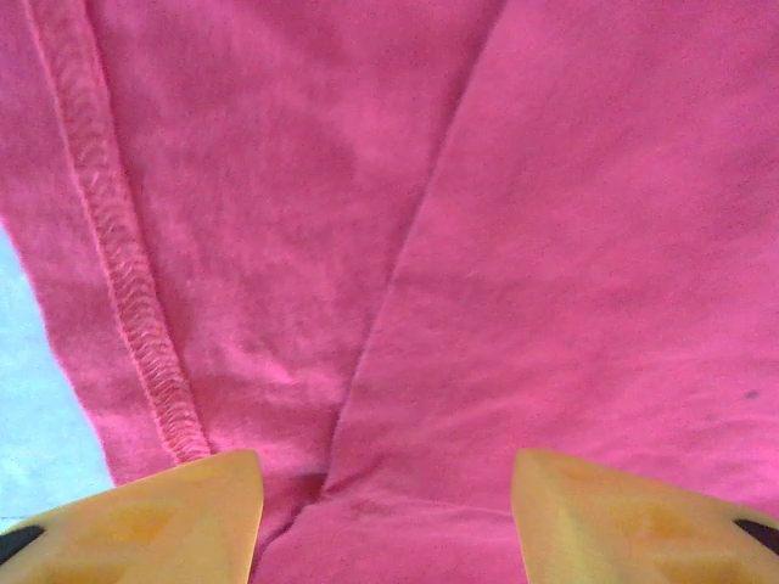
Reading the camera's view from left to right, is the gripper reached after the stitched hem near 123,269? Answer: yes
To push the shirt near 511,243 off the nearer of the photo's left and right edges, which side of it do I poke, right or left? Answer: left
